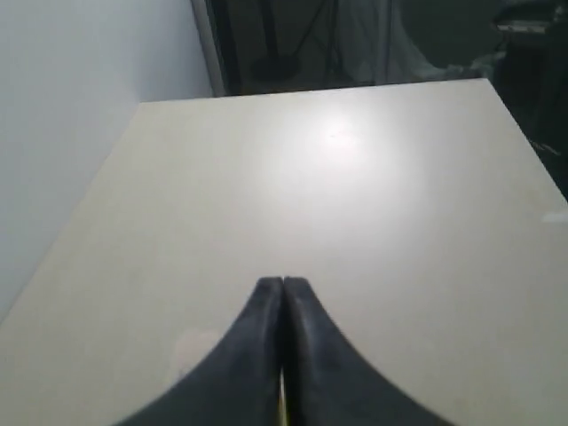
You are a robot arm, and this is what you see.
From this vantage point, how far off is the spot at x=460, y=68?
1) 4.341 m
2) 2.486 m
2
Could you estimate how far the spot at x=233, y=343 is from the camera?
1) 0.180 m
2) 0.082 m
2
Tell me the distance from the camera to the spot at x=476, y=413.
1) 0.679 m
2) 0.391 m
3) 0.226 m
4) 1.178 m
2
Tell me how far it is between the spot at x=310, y=38 and the spot at x=250, y=122.
1) 0.663 m
2) 1.244 m
3) 2.336 m
3
What depth would a depth sensor at the camera report for the spot at x=57, y=373?
1) 0.051 m
2) 0.458 m
3) 0.221 m
4) 0.107 m
2
